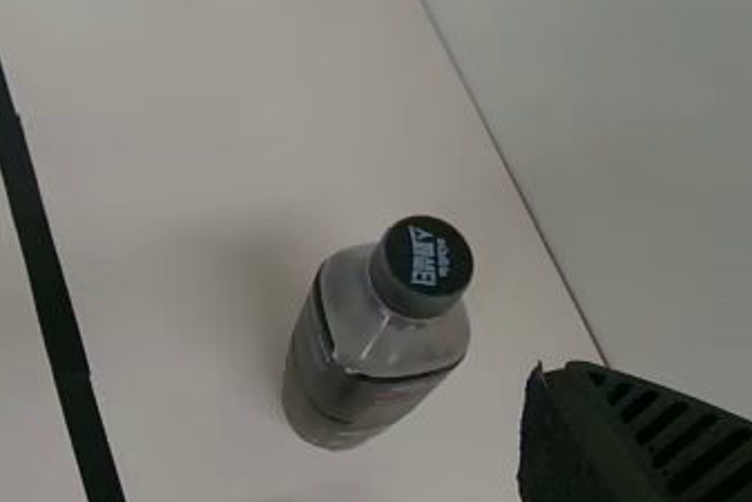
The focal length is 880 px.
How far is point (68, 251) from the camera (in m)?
0.506
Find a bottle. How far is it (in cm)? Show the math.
Location: (382, 329)
Edges: (319, 273), (433, 387)
Span in pixels = sqrt((433 - 319)^2 + (387 - 273)^2) = 161 px
Physical span: about 7.2 cm
Depth = focal length * physical span / span in pixels = 880 * 7.2 / 161 = 39.4 cm
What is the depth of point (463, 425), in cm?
50.8
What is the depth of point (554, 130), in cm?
54.6
